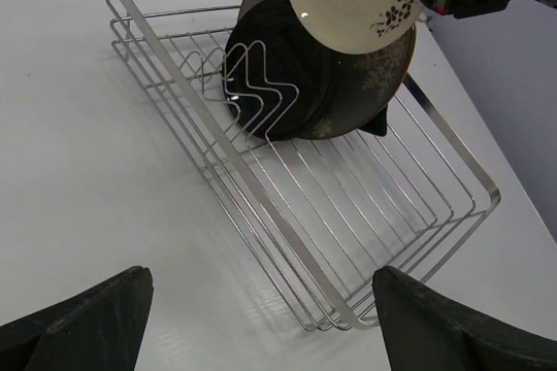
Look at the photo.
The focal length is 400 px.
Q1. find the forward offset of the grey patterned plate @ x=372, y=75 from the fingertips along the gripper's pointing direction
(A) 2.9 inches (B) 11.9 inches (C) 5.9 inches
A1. B

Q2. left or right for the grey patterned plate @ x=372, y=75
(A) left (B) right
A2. B

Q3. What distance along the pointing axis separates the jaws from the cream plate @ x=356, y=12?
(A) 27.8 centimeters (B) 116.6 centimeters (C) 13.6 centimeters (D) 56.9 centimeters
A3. A

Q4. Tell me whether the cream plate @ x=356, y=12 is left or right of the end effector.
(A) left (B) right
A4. B

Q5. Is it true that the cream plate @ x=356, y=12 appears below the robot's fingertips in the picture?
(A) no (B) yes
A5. A

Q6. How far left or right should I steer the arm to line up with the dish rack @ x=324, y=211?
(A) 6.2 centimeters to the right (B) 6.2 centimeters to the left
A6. A

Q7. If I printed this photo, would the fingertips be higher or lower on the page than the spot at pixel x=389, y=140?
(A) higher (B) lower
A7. B

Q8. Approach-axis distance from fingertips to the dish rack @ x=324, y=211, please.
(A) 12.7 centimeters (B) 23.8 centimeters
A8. B

